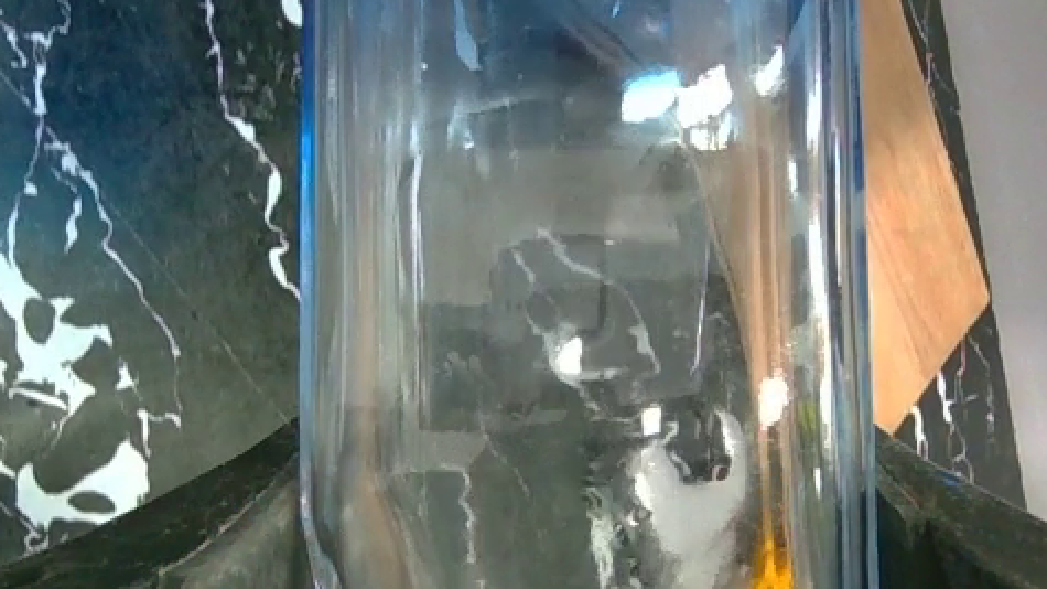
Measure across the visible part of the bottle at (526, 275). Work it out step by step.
Actual span: about 5.7 cm
Endpoints: (306, 281), (862, 267)
Apparent span = sqrt((862 - 306)^2 + (281 - 267)^2) = 556 px
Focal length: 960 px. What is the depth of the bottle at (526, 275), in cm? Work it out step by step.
Depth = focal length * actual span / apparent span = 960 * 5.7 / 556 = 9.8 cm
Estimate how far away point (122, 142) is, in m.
0.226
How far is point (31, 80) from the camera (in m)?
0.213
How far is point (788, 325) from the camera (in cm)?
9.5
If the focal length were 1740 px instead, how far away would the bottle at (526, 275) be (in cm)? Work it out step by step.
Depth = focal length * actual span / apparent span = 1740 * 5.7 / 556 = 17.8 cm
